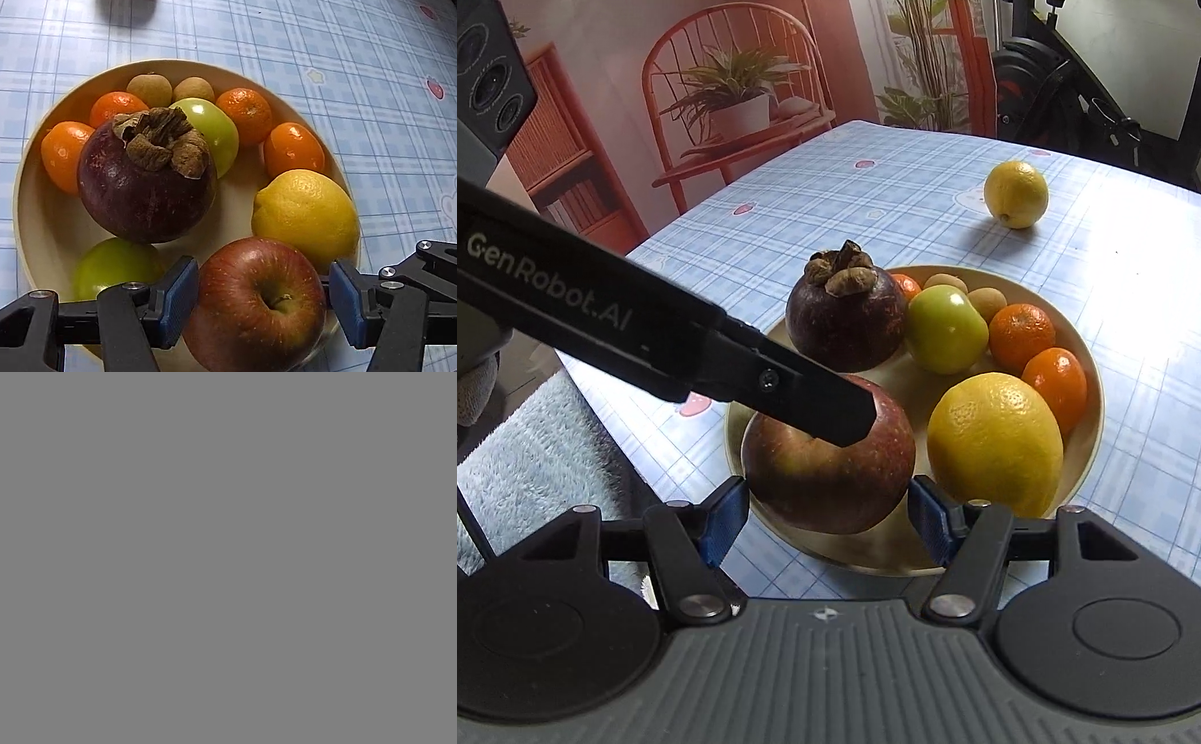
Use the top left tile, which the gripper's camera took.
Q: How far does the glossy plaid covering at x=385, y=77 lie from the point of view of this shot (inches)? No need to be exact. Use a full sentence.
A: The glossy plaid covering at x=385, y=77 appears at a camera distance of 14 inches.
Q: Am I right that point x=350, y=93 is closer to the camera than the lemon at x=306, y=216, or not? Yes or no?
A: No
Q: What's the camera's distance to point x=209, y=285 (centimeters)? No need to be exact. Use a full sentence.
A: Seen from the camera, point x=209, y=285 lies at a depth of 14 centimeters.
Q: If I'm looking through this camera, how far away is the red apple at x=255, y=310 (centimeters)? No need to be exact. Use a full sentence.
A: The depth of the red apple at x=255, y=310 is 13 centimeters.
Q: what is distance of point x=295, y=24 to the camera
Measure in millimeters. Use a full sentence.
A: The depth of point x=295, y=24 is 344 millimeters.
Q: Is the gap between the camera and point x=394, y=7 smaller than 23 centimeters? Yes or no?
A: No
